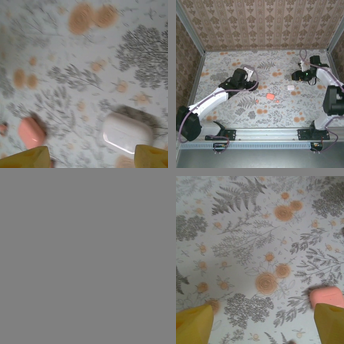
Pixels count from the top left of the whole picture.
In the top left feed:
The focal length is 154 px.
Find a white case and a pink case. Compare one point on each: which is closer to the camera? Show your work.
White case: pixel (127, 133), depth: about 17.0 cm
Pink case: pixel (31, 133), depth: about 25.9 cm
Compare the depths: 17.0 < 25.9
Closer: white case
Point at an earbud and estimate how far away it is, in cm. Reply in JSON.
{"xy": [2, 127], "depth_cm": 32.7}
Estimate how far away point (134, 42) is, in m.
0.186
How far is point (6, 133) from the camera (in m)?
0.338
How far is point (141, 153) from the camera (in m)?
0.082
